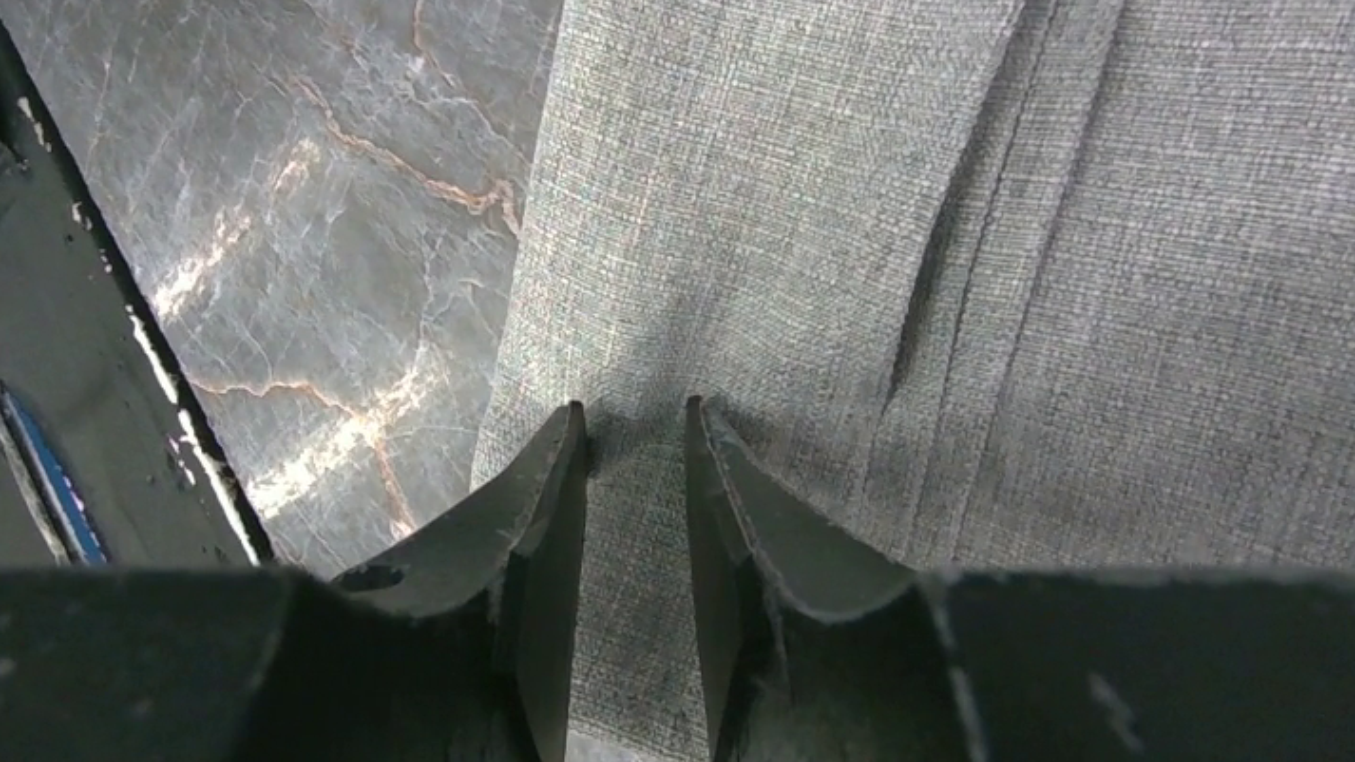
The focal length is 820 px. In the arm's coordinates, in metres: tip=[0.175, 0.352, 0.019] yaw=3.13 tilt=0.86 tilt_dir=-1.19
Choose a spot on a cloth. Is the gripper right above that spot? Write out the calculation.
Cloth: at (992, 175)
Going straight down, the gripper lands at: (638, 420)
Offset right in the image ~ 0.058 m
Offset up in the image ~ 0.044 m
Image right, in the arm's axes = (cos(yaw), sin(yaw)) = (cos(3.13), sin(3.13)) = (-1.000, 0.012)
Image up, in the arm's axes = (-sin(yaw), cos(yaw)) = (-0.012, -1.000)
Move = offset right * image right + offset up * image up = 0.058 * (-1.000, 0.012) + 0.044 * (-0.012, -1.000) = (-0.059, -0.043) m
Target = tip + move = (0.175, 0.352) + (-0.059, -0.043) = (0.116, 0.309) m
Length of the move = sqrt((-0.059)**2 + (-0.043)**2) = 0.073 m
Lined up (within 0.02 m)? 0.073 >= 0.02, so no
